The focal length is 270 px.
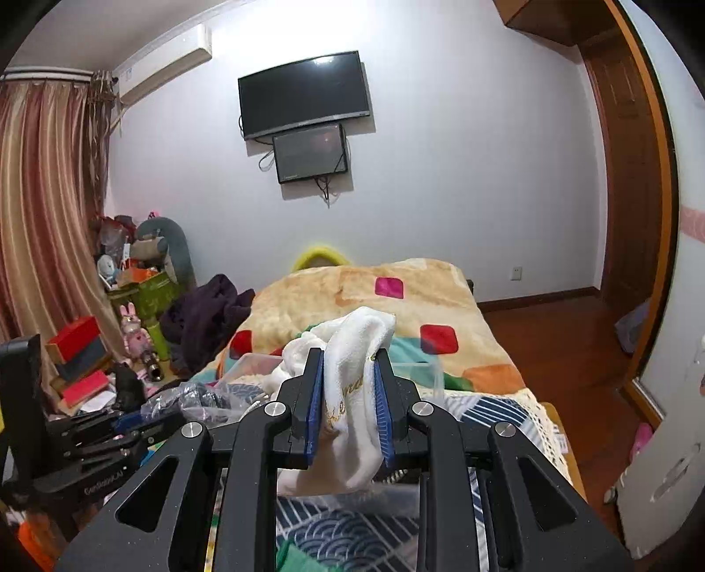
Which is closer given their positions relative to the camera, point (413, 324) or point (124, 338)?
point (413, 324)

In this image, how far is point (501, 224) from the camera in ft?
4.76

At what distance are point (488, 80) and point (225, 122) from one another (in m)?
1.65

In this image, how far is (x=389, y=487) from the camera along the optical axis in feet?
0.51

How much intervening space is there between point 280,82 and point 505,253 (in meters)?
1.71

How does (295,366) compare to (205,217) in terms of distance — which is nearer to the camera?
(295,366)

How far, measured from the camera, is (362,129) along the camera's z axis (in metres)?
1.32

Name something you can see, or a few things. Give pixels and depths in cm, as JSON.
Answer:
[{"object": "white drawstring pouch", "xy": [357, 343], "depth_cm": 12.1}]

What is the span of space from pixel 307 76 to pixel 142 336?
60.99 inches

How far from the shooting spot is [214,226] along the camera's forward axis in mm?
1589

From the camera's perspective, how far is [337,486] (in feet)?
0.30

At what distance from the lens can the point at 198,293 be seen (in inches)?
33.86

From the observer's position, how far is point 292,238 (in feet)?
5.23

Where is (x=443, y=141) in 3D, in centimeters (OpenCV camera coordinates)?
(56.5, -85.9, 130.2)

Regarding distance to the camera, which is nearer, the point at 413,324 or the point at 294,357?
the point at 294,357

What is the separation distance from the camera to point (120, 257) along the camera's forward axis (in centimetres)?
141.1

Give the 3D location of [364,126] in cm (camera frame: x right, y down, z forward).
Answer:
(11.3, -92.7, 131.1)

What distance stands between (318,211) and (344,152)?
1.245 ft
